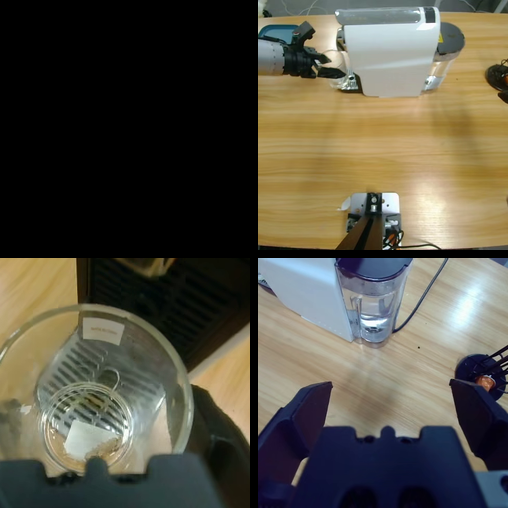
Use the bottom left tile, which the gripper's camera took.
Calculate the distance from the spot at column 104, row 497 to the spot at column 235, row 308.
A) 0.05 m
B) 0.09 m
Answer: B
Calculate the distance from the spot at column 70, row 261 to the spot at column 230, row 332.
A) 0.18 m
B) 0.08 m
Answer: A
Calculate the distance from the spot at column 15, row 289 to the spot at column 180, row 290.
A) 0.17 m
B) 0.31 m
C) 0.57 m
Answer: A
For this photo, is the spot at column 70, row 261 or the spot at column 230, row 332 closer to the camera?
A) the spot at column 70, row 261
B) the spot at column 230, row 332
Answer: B
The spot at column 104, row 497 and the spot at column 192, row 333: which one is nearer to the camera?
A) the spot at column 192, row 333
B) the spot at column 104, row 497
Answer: B
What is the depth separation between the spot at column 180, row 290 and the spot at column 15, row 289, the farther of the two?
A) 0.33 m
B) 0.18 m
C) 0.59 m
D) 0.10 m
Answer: D
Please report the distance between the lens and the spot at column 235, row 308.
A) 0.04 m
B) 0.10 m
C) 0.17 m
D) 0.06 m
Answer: B
